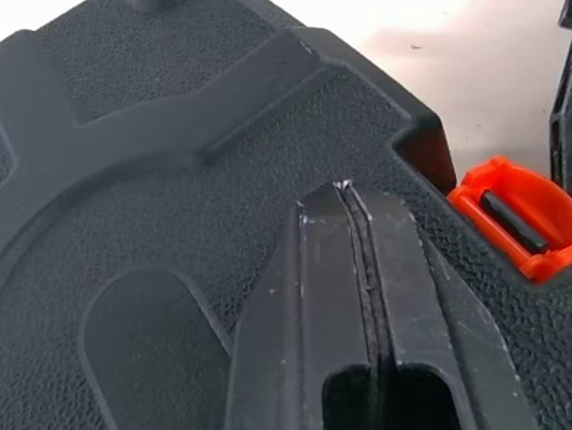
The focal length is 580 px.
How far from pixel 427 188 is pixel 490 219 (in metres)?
0.012

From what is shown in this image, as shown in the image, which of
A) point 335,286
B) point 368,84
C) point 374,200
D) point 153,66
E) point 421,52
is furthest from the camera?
point 421,52

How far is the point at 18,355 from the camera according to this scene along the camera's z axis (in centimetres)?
11.0

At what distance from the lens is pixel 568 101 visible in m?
0.115

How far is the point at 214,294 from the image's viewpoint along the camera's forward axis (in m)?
0.104

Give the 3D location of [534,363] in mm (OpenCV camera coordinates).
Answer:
(36, 22, 85)

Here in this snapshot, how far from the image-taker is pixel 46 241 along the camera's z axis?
0.121 meters

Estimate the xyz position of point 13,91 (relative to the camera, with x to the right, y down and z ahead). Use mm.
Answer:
(-70, -32, 148)

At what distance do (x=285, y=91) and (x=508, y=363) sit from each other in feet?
0.244

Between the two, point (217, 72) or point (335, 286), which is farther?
point (217, 72)

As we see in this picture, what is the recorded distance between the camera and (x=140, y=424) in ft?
0.316

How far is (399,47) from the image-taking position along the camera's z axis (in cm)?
18.8

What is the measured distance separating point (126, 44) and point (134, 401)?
3.55 inches

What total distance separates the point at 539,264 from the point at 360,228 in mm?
33

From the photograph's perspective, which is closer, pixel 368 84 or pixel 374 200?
pixel 374 200

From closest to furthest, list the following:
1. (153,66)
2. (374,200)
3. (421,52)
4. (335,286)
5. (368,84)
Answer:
(335,286), (374,200), (368,84), (153,66), (421,52)

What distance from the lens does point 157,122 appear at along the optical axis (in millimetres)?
128

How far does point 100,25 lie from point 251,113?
0.201ft

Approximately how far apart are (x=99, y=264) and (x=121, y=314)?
0.50 inches

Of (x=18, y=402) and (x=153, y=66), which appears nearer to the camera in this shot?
(x=18, y=402)

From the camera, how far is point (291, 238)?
81 mm

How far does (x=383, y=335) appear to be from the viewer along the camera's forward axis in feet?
0.209

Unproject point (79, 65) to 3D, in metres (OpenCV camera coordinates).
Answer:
(-0.053, -0.039, 0.148)
